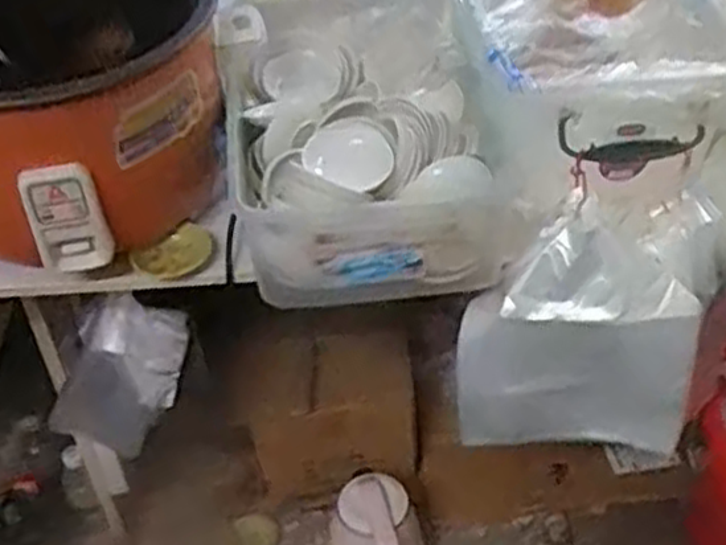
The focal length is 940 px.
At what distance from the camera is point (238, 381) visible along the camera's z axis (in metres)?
1.591

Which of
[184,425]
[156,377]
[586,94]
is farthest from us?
[184,425]

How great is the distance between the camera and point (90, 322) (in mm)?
1216

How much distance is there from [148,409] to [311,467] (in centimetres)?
49.8

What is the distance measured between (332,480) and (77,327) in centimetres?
63.6

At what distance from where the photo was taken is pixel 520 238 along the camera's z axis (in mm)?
996

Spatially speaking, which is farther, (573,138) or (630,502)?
(630,502)

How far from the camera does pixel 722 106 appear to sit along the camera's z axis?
0.914m

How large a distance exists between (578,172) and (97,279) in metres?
0.520

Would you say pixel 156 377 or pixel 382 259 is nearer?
pixel 382 259

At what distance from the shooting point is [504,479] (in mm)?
1704

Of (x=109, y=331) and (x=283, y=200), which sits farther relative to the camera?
(x=109, y=331)

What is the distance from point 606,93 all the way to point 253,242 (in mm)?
384

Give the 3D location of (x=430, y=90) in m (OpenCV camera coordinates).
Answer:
(0.079, -0.213, 1.102)

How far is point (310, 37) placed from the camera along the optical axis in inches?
46.63

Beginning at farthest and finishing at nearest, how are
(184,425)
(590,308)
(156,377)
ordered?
1. (184,425)
2. (156,377)
3. (590,308)

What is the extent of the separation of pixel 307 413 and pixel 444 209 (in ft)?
2.609

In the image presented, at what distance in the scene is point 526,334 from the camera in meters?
1.019

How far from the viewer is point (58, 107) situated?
0.880 metres

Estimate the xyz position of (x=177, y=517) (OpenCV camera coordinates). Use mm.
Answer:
(-324, 430, 1676)

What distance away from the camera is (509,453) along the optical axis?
1.715m

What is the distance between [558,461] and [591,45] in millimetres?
923

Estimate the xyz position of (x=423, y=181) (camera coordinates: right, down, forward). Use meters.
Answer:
(0.063, -0.094, 0.976)
